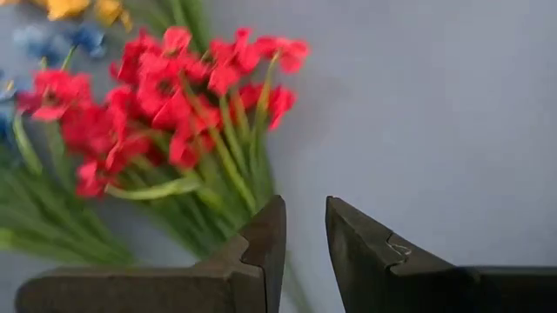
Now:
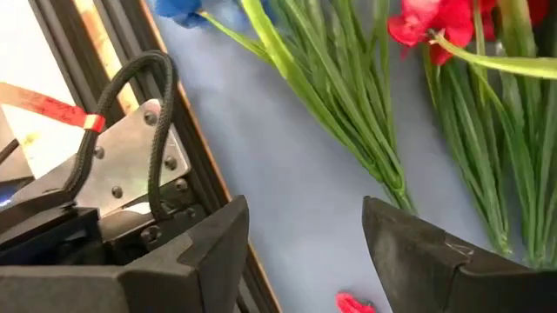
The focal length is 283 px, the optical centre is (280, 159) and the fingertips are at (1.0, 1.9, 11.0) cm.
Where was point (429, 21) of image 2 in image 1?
[102, 176]
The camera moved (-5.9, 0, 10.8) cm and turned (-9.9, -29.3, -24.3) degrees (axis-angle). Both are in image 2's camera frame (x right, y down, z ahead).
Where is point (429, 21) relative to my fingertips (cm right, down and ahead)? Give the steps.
Match in image 1: (102, 176)
Lens distortion: small
Without the rotation = (102, 176) rotated by (9.9, 29.3, 24.3) degrees = (278, 92)
Parallax in x = 278 − 429 = -151 px
Pixels from centre = 278 − 280 = -2 px
Depth = (focal length × move right − pixels from centre × move ahead) / parallax = (283 × (-5.9) − (-2) × 10.8) / (-151) = (-1669.7 − (-21.6)) / (-151) = -1648.1 / (-151) = 10.9 cm
Right of the camera = (x − centre x) × depth / focal length = (429 − 280) × 10.9 / 283 = 5.7 cm
Down from the camera = (y − centre y) × depth / focal length = (21 − 159) × 10.9 / 283 = -5.3 cm
Offset = (right, down, depth) − fingertips = (5.7, -5.3, 10.9) − (1.0, 1.9, 11.0) = (4.7, -7.2, -0.1) cm
Would the fingertips close on that exact spot? no
